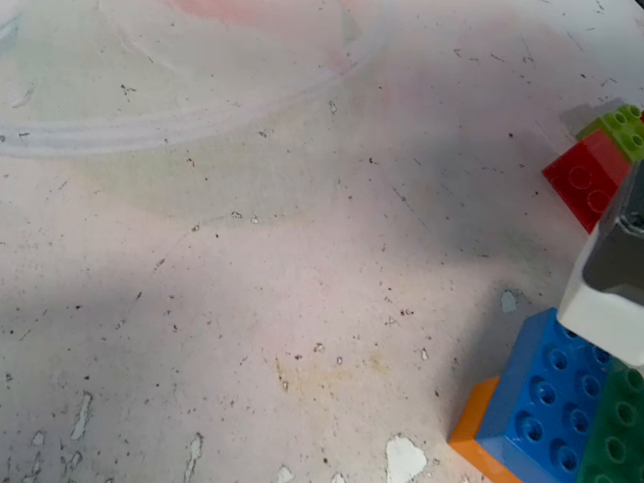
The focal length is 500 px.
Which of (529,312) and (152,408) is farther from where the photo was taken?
(529,312)

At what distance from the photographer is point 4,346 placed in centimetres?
18.9

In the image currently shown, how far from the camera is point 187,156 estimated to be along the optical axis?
245 mm

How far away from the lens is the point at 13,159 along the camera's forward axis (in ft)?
0.708

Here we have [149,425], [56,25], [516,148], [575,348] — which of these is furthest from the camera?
[516,148]

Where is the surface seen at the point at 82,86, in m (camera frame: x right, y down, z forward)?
(-0.121, -0.073, 0.240)

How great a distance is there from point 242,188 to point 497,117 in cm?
17.5

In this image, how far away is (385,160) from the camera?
28.4 cm

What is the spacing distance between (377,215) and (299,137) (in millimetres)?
57

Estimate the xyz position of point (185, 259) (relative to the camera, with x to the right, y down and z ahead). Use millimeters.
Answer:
(-64, 8, 225)

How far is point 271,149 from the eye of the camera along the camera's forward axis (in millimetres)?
262

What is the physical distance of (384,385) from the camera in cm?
23.5

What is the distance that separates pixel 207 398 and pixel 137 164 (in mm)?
107

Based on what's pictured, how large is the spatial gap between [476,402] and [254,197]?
13.6cm

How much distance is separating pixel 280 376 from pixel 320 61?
172mm

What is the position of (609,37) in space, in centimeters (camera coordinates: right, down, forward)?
(21.5, -14.5, 39.9)

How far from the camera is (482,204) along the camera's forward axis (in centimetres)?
29.5

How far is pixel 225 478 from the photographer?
19.9 centimetres

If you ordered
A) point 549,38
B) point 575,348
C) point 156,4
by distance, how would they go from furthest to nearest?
1. point 549,38
2. point 156,4
3. point 575,348

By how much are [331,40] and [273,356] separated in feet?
0.600

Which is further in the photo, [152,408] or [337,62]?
[337,62]

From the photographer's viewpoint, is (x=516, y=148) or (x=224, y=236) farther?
(x=516, y=148)

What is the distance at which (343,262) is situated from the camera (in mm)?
252
